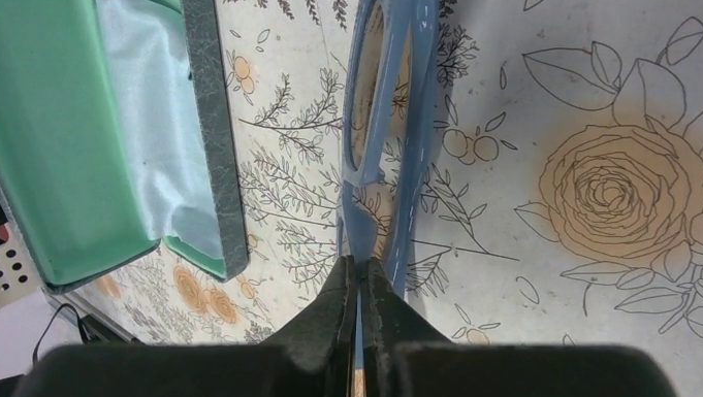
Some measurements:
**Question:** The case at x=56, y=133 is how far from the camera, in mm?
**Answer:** The depth is 220 millimetres.

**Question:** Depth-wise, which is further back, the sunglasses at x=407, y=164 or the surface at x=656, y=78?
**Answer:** The sunglasses at x=407, y=164 is the farther one.

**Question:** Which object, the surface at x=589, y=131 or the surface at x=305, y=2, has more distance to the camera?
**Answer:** The surface at x=305, y=2 is farther.

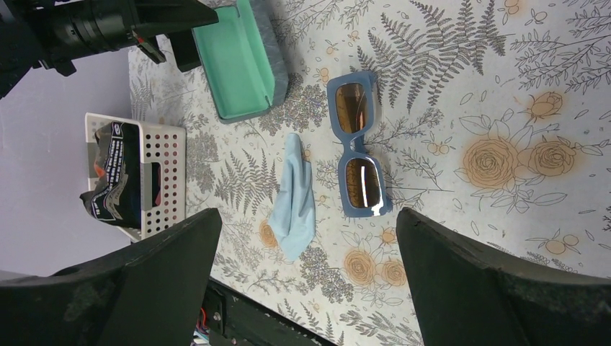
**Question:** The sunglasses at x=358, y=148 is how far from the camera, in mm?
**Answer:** The depth is 315 millimetres.

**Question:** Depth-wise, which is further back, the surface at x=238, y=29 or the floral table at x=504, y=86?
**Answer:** The surface at x=238, y=29 is the farther one.

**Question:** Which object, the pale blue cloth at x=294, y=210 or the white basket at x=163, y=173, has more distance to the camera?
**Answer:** The white basket is farther.

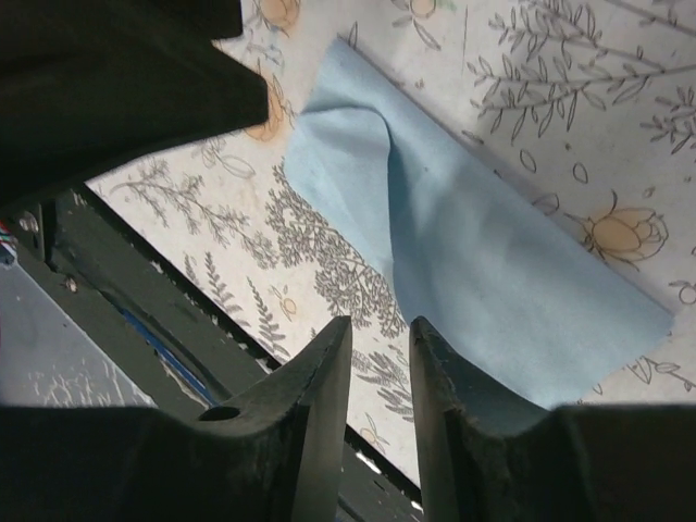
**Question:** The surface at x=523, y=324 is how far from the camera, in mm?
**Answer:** The depth is 157 millimetres.

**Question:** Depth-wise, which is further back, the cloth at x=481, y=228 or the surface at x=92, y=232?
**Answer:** The surface at x=92, y=232 is the farther one.

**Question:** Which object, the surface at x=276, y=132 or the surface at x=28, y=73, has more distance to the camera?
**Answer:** The surface at x=276, y=132 is farther.

